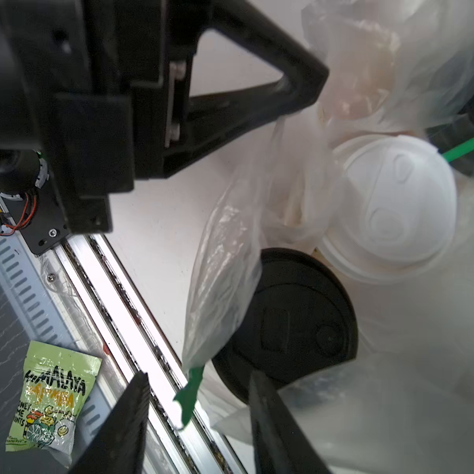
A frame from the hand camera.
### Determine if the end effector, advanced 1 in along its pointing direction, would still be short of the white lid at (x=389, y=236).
Yep.

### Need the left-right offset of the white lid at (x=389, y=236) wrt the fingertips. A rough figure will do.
Right by 4 in.

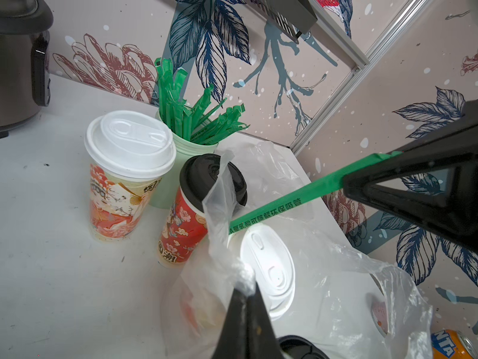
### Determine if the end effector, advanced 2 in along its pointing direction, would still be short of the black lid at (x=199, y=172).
Yep.

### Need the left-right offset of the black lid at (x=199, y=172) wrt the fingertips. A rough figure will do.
Left by 2 in.

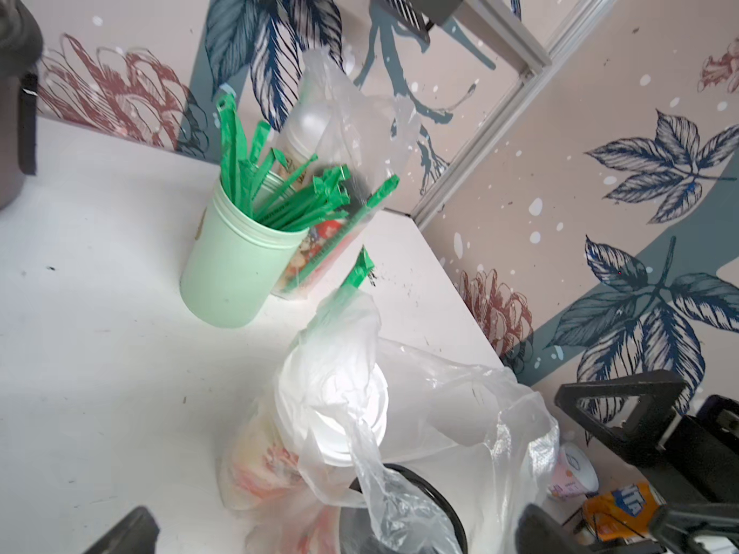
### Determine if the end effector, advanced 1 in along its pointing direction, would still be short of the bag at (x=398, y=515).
Yep.

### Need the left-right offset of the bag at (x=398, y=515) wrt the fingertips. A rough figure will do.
Right by 1 in.

